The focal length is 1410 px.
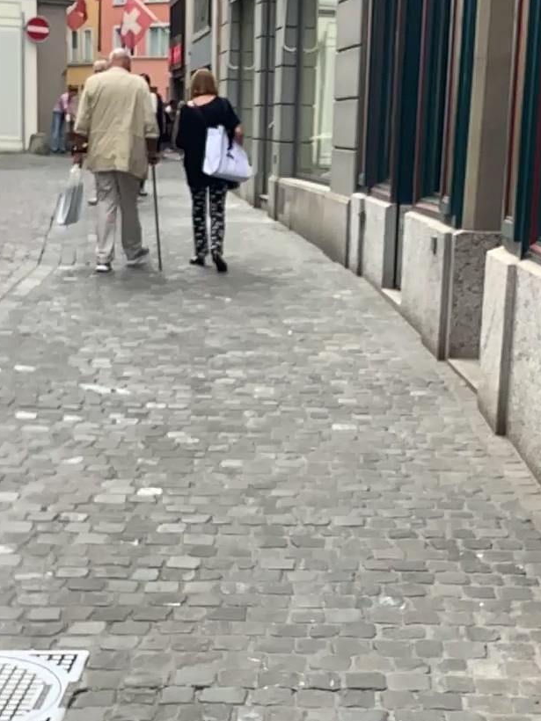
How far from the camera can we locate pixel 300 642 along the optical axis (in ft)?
11.4

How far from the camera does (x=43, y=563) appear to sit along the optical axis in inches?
159

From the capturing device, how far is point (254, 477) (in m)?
4.94

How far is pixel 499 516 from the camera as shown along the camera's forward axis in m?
4.56
